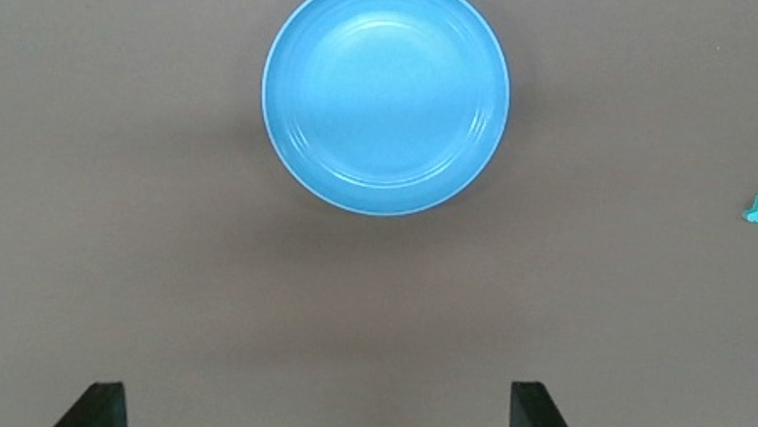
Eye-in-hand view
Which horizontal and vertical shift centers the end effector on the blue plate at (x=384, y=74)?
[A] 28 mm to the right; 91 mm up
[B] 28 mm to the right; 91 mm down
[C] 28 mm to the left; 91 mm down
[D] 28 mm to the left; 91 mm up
A
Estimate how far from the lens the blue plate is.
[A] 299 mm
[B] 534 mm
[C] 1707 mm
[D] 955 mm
B
